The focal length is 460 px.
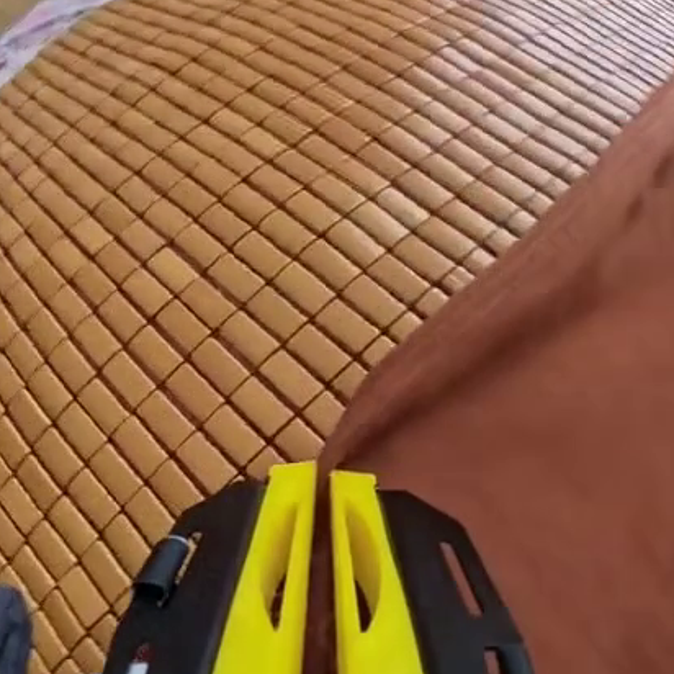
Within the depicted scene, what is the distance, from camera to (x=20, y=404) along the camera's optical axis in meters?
0.38

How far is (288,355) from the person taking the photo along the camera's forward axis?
383 millimetres

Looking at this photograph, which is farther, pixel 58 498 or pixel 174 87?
pixel 174 87

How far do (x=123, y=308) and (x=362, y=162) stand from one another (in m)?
0.27

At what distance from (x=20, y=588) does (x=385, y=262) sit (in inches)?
17.56

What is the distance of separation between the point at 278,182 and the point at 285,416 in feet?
0.78

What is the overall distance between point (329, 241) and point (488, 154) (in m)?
0.20

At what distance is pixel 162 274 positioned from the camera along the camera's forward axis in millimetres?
421

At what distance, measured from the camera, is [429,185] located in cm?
45.0

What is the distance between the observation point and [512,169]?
456 millimetres

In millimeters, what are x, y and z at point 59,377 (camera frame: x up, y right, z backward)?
(-25, -258, -385)

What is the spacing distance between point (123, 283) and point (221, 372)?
141 millimetres

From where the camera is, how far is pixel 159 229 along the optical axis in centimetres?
44.2

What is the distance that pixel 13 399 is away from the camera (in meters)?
0.38

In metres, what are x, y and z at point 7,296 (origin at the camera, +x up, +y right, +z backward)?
(0.063, -0.347, -0.424)

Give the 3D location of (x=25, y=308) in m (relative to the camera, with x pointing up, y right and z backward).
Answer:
(0.047, -0.317, -0.417)

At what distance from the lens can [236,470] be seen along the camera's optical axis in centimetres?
34.5

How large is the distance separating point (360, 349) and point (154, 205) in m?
0.26

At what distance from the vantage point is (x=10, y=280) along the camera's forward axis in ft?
1.42

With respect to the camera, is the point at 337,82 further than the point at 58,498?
Yes

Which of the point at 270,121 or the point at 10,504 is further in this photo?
the point at 270,121
